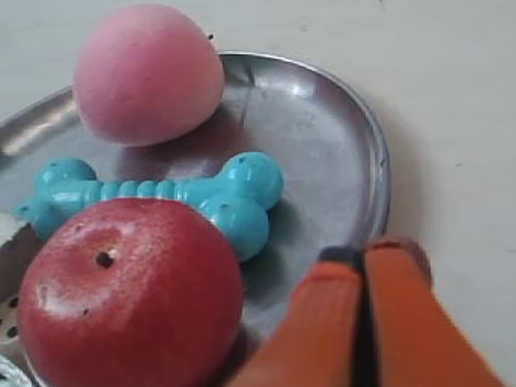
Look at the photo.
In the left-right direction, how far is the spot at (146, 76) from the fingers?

left 0.108 m

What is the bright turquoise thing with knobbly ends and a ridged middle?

A toy bone

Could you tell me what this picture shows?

A round metal plate holds a red apple, a pink peach-like fruit and a turquoise toy bone, with orange gripper fingers reaching in from the bottom.

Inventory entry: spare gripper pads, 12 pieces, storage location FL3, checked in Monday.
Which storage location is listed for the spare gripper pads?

FL3

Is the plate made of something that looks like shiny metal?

Yes, the plate looks like shiny metal.

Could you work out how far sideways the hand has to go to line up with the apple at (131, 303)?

left 0.075 m

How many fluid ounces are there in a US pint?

16 fluid ounces

